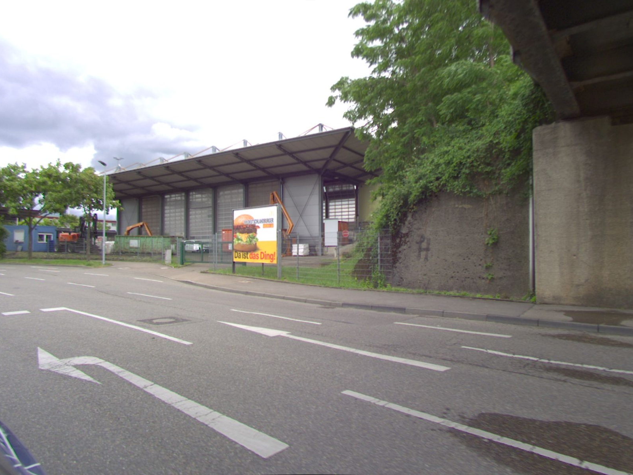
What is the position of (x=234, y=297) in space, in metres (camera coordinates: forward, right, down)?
(11.85, -2.46, 1.76)

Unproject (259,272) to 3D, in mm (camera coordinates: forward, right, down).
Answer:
(18977, -2726, 1662)

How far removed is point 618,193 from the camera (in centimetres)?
899

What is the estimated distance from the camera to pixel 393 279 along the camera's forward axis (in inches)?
532

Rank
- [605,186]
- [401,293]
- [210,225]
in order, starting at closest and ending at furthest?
[605,186]
[401,293]
[210,225]

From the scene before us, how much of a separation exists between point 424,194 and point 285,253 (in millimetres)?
7194

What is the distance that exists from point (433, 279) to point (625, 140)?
5817 millimetres

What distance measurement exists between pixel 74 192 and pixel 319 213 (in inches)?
824

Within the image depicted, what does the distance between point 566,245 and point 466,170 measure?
3417mm

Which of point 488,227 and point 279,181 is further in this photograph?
point 279,181

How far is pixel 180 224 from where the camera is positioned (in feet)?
165

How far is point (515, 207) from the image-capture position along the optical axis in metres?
11.0

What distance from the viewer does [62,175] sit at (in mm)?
30271

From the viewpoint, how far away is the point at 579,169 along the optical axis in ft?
31.0

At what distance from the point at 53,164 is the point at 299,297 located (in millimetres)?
34948

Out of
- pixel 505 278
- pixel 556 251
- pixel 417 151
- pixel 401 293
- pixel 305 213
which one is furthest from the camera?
pixel 305 213

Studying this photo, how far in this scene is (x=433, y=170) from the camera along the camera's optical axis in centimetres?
1237

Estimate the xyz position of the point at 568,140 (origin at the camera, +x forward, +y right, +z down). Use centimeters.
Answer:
(959, 609, -227)

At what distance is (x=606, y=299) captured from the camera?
29.8ft

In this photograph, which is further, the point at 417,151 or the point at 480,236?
the point at 417,151

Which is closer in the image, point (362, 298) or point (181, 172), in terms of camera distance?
point (362, 298)

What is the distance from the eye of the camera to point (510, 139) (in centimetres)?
1076

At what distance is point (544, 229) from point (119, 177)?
48.0 m
